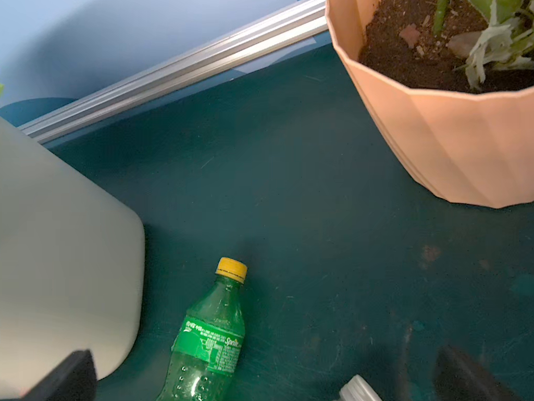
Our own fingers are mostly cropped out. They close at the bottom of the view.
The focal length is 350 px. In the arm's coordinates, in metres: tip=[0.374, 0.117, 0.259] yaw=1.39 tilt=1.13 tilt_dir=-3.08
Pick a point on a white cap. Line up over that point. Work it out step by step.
White cap: pixel (361, 398)
Where the gripper would land: (392, 400)
Gap right in the picture: about -0.015 m
Gap up in the picture: about 0.000 m
Picture right, in the arm's axes = (cos(yaw), sin(yaw)) = (cos(1.39), sin(1.39)) = (0.180, 0.984)
Picture up, in the arm's axes = (-sin(yaw), cos(yaw)) = (-0.984, 0.180)
Move = gap right * picture right + gap up * picture up = -0.015 * (0.180, 0.984) + 0.000 * (-0.984, 0.180) = (-0.003, -0.015) m
Goal = tip + move = (0.374, 0.117) + (-0.003, -0.015) = (0.371, 0.102) m
Length of the move = sqrt((-0.003)^2 + (-0.015)^2) = 0.015 m
Already lined up (within 0.02 m)? 0.015 < 0.02, so yes
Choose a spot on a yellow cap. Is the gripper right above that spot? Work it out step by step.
Yellow cap: pixel (229, 268)
Where the gripper would land: (392, 400)
Gap right in the picture: about -0.128 m
Gap up in the picture: about 0.109 m
Picture right, in the arm's axes = (cos(yaw), sin(yaw)) = (cos(1.39), sin(1.39)) = (0.180, 0.984)
Picture up, in the arm's axes = (-sin(yaw), cos(yaw)) = (-0.984, 0.180)
Move = gap right * picture right + gap up * picture up = -0.128 * (0.180, 0.984) + 0.109 * (-0.984, 0.180) = (-0.130, -0.106) m
Goal = tip + move = (0.374, 0.117) + (-0.130, -0.106) = (0.244, 0.011) m
Length of the move = sqrt((-0.130)^2 + (-0.106)^2) = 0.168 m
Lined up (within 0.02 m)? 0.168 >= 0.02, so no
